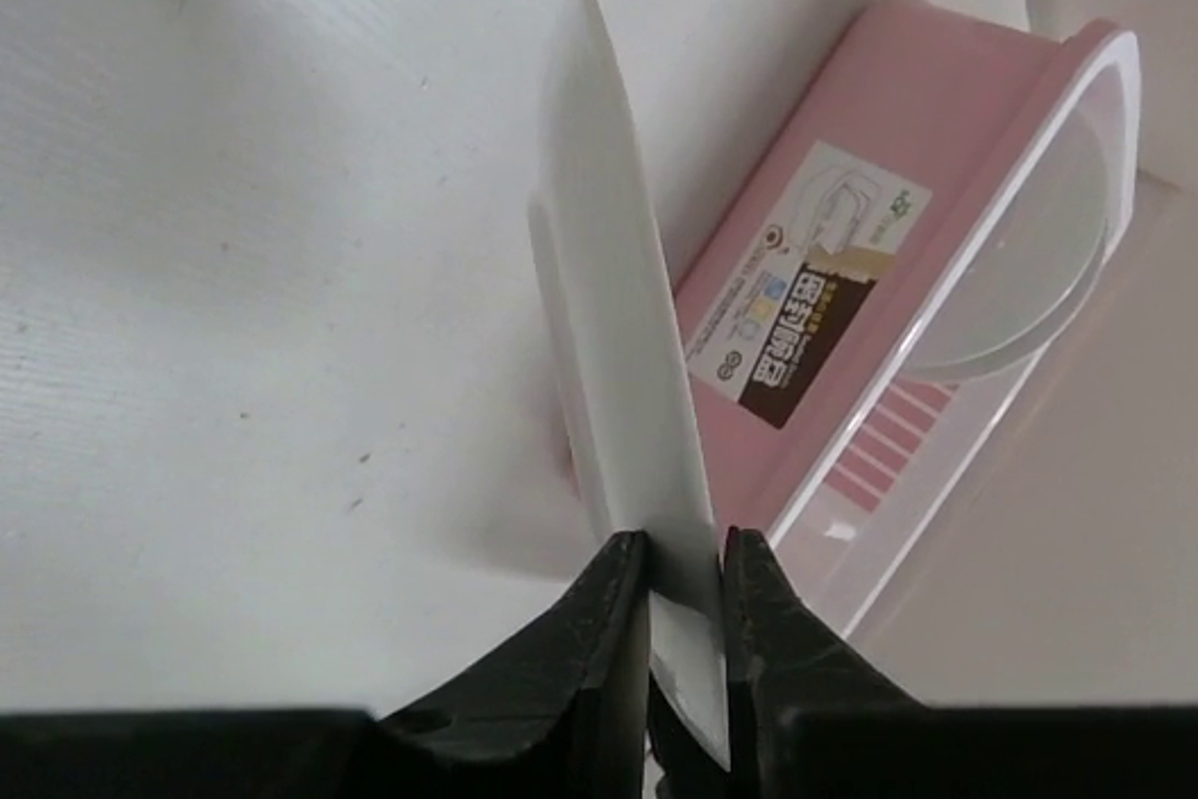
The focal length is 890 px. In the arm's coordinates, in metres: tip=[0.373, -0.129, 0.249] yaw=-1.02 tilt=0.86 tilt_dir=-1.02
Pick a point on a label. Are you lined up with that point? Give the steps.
Label: pixel (838, 225)
Going straight down, the gripper lands at: (71, 89)
Offset right in the image ≈ 0.284 m
Offset up in the image ≈ -0.174 m
Image right, in the arm's axes = (cos(yaw), sin(yaw)) = (cos(-1.02), sin(-1.02)) = (0.523, -0.852)
Image up, in the arm's axes = (-sin(yaw), cos(yaw)) = (0.852, 0.523)
Move = offset right × image right + offset up × image up = 0.284 × (0.523, -0.852) + (-0.174) × (0.852, 0.523) = (0.000, -0.333) m
Goal = tip + move = (0.373, -0.129) + (0.000, -0.333) = (0.373, -0.462) m
Distance to move = √(0.000² + (-0.333)²) = 0.333 m
Lined up (within 0.02 m)? 0.333 ≥ 0.02, so no
